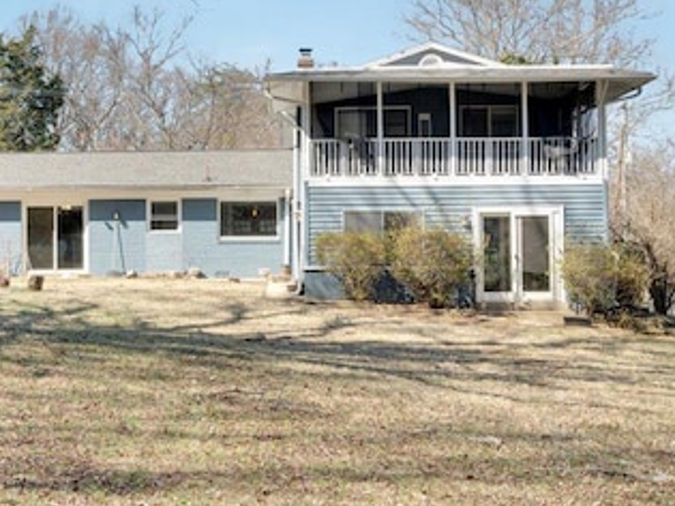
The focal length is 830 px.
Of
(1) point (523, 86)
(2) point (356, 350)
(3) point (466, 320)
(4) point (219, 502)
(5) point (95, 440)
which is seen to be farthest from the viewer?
(1) point (523, 86)

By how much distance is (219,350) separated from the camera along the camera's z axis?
32.3 feet

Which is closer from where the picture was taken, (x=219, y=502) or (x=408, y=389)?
(x=219, y=502)

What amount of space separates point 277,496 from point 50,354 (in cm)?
442

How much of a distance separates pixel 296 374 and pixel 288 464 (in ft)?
11.1

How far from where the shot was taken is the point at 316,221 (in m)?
18.0

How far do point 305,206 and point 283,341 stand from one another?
6891 mm

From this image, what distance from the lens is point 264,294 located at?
17.4 m

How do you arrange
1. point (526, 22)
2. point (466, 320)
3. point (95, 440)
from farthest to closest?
point (526, 22)
point (466, 320)
point (95, 440)

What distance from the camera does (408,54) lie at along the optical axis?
18993 millimetres

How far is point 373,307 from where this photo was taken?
1648 centimetres

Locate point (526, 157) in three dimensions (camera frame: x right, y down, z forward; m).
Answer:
(3.91, -2.01, 18.34)

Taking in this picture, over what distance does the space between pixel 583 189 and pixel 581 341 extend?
17.7 feet

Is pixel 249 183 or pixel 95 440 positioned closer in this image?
pixel 95 440

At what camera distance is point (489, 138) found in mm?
18802

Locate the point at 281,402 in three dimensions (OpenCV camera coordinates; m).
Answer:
(-0.50, 1.31, 7.32)

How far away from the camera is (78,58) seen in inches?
1556

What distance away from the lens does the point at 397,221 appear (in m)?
18.1

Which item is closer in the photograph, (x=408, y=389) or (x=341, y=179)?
(x=408, y=389)

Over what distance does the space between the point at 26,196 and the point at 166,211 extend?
12.7ft

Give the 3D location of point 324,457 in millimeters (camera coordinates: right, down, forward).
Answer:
(-96, 1390, 5674)

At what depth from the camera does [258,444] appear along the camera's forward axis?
230 inches

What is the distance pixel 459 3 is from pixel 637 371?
940 inches
